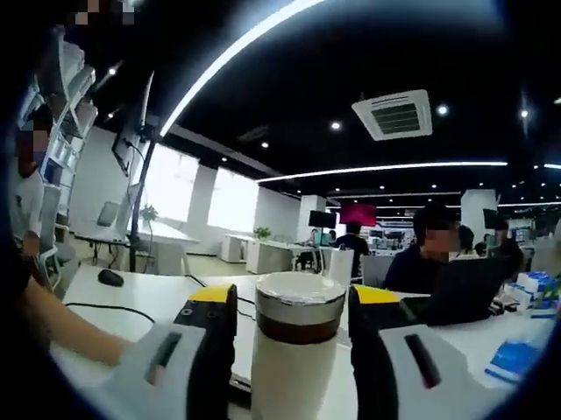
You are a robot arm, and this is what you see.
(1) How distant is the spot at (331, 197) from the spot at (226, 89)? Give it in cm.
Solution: My estimate is 514.3 centimetres.
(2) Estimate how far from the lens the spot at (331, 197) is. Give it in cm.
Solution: Its depth is about 659.8 centimetres.
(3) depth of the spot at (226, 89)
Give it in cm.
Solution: Looks like 238.5 centimetres.
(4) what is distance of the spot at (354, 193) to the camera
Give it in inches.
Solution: Roughly 241.4 inches from the viewpoint.
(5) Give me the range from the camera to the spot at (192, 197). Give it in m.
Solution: The camera is 4.370 metres from the spot at (192, 197).
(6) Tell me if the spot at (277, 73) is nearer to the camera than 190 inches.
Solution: Yes.
